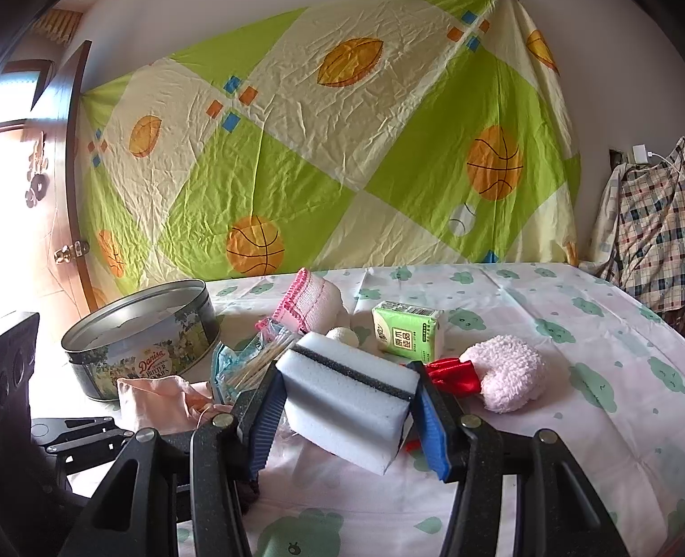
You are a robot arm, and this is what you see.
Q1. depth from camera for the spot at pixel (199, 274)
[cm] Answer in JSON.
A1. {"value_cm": 65}

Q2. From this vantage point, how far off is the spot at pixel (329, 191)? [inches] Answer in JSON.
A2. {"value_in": 21}

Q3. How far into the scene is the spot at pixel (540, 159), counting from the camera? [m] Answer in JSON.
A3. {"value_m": 0.44}

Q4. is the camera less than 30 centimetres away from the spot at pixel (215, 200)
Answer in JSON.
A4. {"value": false}

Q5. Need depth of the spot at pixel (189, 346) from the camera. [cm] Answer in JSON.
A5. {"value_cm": 28}

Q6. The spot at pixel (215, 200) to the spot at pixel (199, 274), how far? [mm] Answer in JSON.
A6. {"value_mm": 205}

